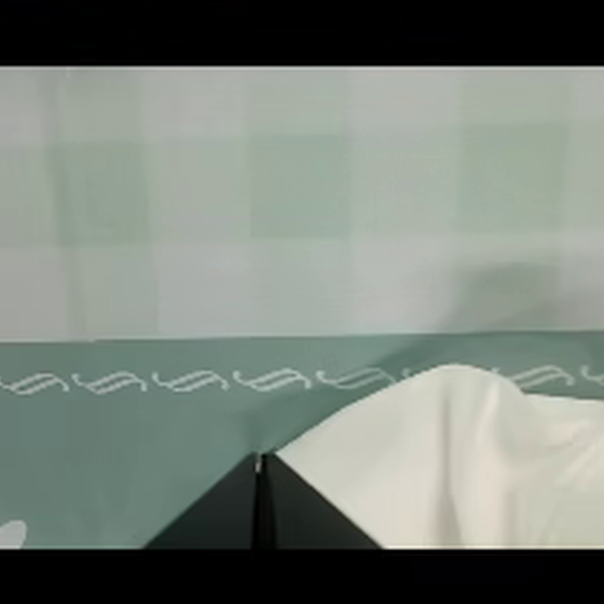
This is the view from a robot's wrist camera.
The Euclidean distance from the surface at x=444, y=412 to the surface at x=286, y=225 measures 105 mm.
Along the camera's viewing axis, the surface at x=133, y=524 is 303 mm out.
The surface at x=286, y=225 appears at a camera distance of 273 mm.
